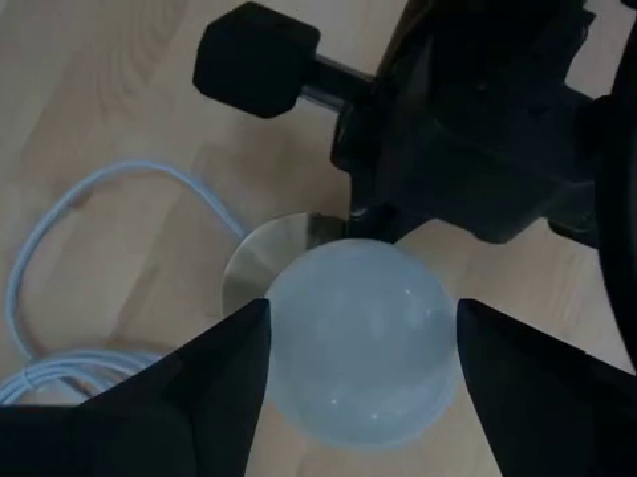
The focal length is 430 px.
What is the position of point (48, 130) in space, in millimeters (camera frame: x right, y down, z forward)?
(-148, -59, 236)

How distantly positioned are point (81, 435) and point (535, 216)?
121 mm

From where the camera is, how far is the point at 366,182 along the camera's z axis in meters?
0.186

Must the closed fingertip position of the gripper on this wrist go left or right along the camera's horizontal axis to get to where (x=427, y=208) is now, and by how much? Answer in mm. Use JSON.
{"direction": "right", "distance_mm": 22}

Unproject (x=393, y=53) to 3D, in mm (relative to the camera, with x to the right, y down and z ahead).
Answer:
(28, -68, 159)

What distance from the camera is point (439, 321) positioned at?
0.369ft

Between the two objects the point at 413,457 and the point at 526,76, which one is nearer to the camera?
the point at 526,76

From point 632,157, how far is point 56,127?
10.23 inches

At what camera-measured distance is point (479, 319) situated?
92mm

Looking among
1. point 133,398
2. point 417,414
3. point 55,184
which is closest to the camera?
point 133,398

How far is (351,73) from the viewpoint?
17.1 centimetres

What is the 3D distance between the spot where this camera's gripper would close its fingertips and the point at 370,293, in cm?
0.6

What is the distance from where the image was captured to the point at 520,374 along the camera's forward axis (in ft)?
0.249

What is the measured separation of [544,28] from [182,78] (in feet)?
0.629

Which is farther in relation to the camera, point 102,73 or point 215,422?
point 102,73

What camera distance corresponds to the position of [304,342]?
111 mm

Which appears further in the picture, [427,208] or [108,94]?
[108,94]

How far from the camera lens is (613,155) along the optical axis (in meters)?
0.083

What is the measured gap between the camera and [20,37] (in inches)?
9.23

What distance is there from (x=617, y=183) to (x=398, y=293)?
0.053m

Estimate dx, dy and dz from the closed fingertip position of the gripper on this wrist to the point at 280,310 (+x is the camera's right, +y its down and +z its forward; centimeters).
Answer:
(-2.1, 0.0, 0.4)

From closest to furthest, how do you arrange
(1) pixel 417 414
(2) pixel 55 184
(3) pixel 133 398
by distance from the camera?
(3) pixel 133 398 < (1) pixel 417 414 < (2) pixel 55 184

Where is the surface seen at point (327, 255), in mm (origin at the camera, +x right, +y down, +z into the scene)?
(2, 4, 116)

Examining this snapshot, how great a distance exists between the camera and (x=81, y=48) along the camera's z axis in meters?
0.238

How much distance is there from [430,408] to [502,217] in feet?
0.186

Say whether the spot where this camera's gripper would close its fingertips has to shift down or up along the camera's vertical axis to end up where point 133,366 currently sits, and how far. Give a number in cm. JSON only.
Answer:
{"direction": "down", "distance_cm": 5.2}

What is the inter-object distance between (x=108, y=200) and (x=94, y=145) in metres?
0.032
